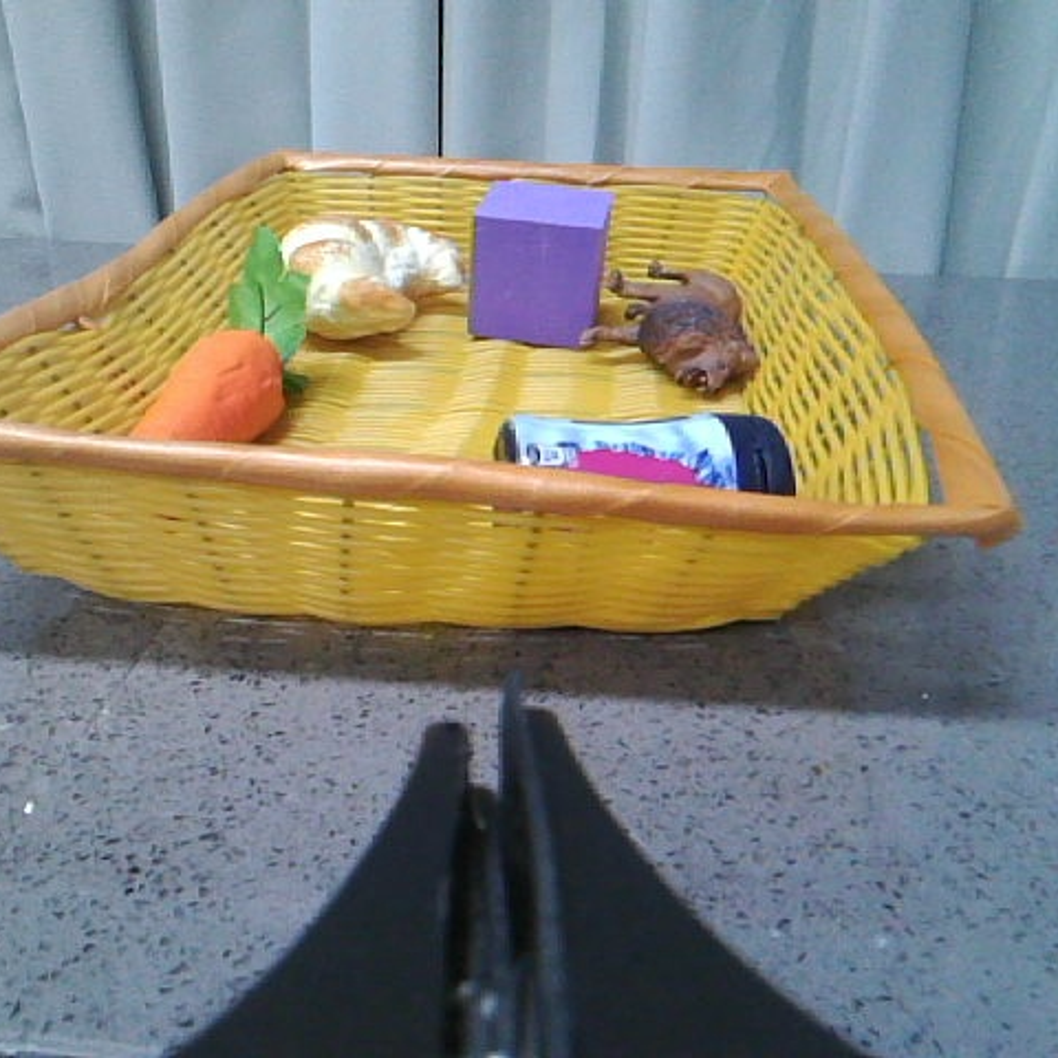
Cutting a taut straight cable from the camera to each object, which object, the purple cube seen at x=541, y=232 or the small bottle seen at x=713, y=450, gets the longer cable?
the purple cube
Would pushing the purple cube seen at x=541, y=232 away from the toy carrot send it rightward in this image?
yes
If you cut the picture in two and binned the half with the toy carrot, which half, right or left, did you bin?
left
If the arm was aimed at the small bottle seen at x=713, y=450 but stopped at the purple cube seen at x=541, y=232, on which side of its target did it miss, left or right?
left
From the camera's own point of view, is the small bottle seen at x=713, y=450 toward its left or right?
right
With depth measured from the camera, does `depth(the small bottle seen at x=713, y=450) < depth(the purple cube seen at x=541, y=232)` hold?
yes
